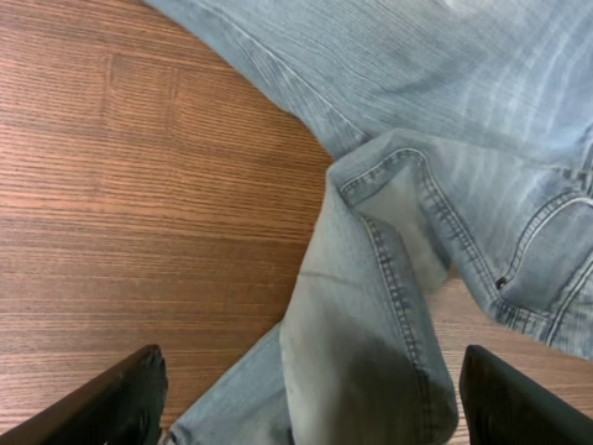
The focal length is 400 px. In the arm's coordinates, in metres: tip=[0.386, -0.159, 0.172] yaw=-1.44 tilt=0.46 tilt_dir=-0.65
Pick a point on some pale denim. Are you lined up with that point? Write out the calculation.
Pale denim: at (491, 109)
Spot straight below the gripper: (224, 237)
Error right in the image ≈ 0.209 m
Error up in the image ≈ 0.095 m
Image right, in the arm's axes = (cos(yaw), sin(yaw)) = (cos(-1.44), sin(-1.44)) = (0.130, -0.991)
Image up, in the arm's axes = (-sin(yaw), cos(yaw)) = (0.991, 0.130)
Move = error right × image right + error up × image up = 0.209 × (0.130, -0.991) + 0.095 × (0.991, 0.130) = (0.121, -0.195) m
Goal = tip + move = (0.386, -0.159) + (0.121, -0.195) = (0.507, -0.354) m
Length of the move = √(0.121² + (-0.195)²) = 0.229 m
Lined up (within 0.02 m)? 0.229 ≥ 0.02, so no
